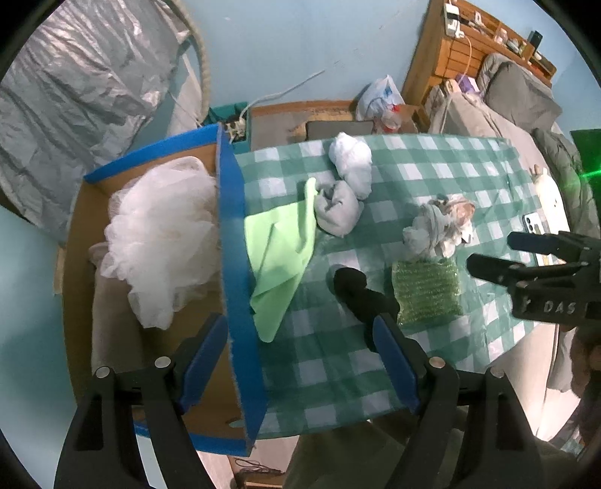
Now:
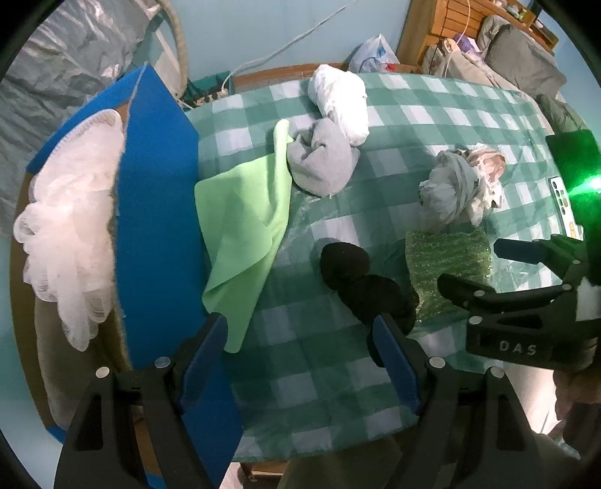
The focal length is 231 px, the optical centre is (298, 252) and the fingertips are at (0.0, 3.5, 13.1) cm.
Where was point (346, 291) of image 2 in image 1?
[350, 301]
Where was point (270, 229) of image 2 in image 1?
[300, 256]
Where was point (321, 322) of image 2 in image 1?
[332, 322]
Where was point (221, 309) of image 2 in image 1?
[262, 310]
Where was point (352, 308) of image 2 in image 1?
[355, 312]
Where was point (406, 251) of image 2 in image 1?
[392, 275]
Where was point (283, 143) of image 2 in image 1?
[312, 197]
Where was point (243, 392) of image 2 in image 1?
[271, 374]
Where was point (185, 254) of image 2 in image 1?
[238, 269]
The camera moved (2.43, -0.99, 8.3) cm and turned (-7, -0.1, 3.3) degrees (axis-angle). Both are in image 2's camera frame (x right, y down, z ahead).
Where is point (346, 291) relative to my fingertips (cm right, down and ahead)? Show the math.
In image 1: (350, 301)
Lens distortion: small
Without the rotation = (350, 301) rotated by (7, 0.1, -3.3) degrees = (351, 269)
Disparity in y = 269 − 291 = -22 px
Pixels from centre = 269 − 252 = 17 px
Depth = (focal length × move down − pixels from centre × move ahead) / disparity = (231 × (-0.99) − 17 × 8.3) / (-22) = (-228.69 − 141.1) / (-22) = -369.79 / (-22) = 16.8 cm
Right of the camera = (x − centre x) × depth / focal length = (346 − 298) × 16.8 / 231 = 3.5 cm
Down from the camera = (y − centre y) × depth / focal length = (291 − 252) × 16.8 / 231 = 2.8 cm
From the fingertips = (right, down, depth) − fingertips = (3.5, 2.8, 16.8) − (0.0, 3.5, 13.1) = (3.5, -0.7, 3.7) cm
Would the fingertips close on that exact spot? no
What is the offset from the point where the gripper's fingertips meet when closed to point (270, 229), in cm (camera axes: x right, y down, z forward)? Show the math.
In image 1: (300, 256)
Lens distortion: small
Without the rotation = (300, 256) rotated by (7, 0.1, -3.3) degrees = (300, 228)
Disparity in x = 300 − 270 = 30 px
Pixels from centre = 300 − 298 = 2 px
Depth = (focal length × move right − pixels from centre × move ahead) / disparity = (231 × 2.43 − 2 × 8.3) / 30 = (561.33 − 16.6) / 30 = 544.73 / 30 = 18.2 cm
Right of the camera = (x − centre x) × depth / focal length = (270 − 298) × 18.2 / 231 = -2.2 cm
Down from the camera = (y − centre y) × depth / focal length = (229 − 252) × 18.2 / 231 = -1.8 cm
From the fingertips = (right, down, depth) − fingertips = (-2.2, -1.8, 18.2) − (0.0, 3.5, 13.1) = (-2.2, -5.3, 5.1) cm
Would the fingertips close on that exact spot? no
